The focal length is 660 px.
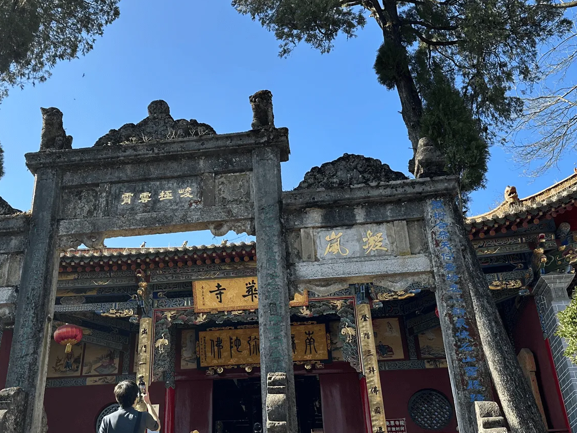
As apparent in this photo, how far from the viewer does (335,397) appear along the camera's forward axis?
557 inches

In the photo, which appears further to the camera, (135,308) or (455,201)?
(135,308)

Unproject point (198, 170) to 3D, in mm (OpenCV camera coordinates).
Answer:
(-960, -484, 6904)

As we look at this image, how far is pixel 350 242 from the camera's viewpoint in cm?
654

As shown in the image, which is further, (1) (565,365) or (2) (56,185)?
(1) (565,365)

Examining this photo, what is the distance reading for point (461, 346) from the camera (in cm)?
598

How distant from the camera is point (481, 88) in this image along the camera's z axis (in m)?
11.1

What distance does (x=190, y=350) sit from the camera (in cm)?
1449

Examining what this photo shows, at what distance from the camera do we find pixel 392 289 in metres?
6.52

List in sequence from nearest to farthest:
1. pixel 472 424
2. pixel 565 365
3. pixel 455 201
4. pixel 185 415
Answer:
pixel 472 424, pixel 455 201, pixel 565 365, pixel 185 415

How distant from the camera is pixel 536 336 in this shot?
12600 millimetres

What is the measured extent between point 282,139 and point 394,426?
848cm

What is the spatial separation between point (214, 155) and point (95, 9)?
761cm

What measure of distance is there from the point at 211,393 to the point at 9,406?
9.22 metres

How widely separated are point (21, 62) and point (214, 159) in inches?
284

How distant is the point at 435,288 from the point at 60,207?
393cm

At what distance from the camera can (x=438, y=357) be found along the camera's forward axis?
13929mm

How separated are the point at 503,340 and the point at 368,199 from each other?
1.82 meters

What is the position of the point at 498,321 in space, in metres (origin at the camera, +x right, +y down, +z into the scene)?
(1.96, 0.99, 6.41)

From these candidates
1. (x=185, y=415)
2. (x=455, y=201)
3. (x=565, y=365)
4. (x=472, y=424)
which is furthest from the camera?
(x=185, y=415)

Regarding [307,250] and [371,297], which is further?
[371,297]

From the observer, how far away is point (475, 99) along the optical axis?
36.6 ft

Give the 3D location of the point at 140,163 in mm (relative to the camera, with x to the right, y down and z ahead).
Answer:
(-1595, -573, 6991)
